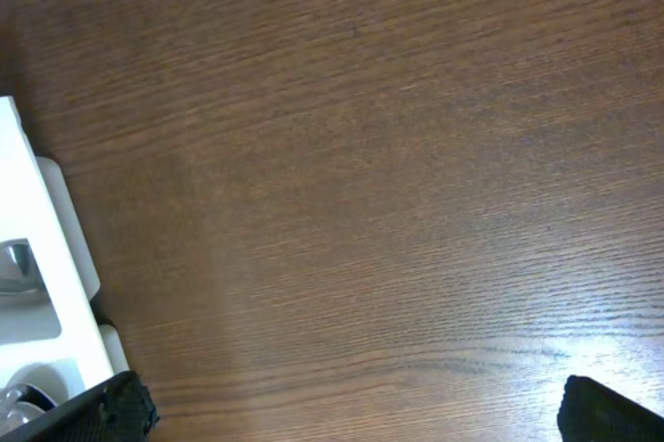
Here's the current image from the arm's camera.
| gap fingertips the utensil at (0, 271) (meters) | 0.27 |
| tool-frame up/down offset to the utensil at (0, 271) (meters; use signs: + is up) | -0.06 |
